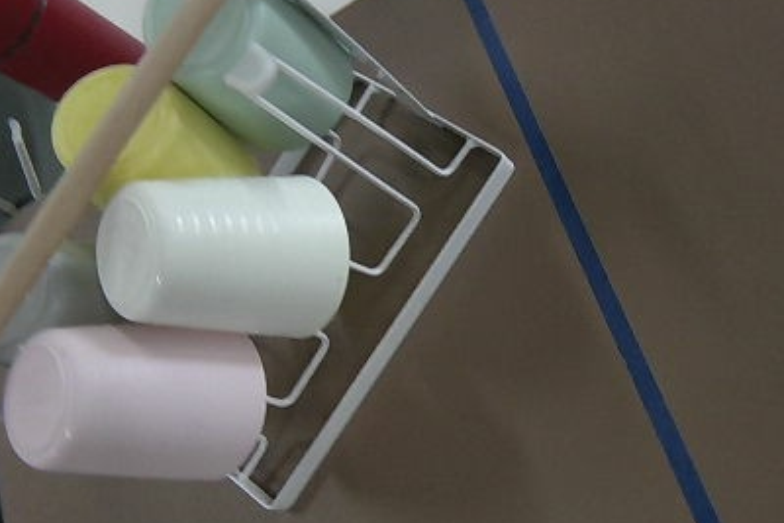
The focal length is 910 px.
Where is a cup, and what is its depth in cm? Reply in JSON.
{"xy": [236, 255], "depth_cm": 36.9}
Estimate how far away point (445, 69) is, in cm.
51.8
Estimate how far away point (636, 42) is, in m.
0.477
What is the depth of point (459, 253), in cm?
48.6
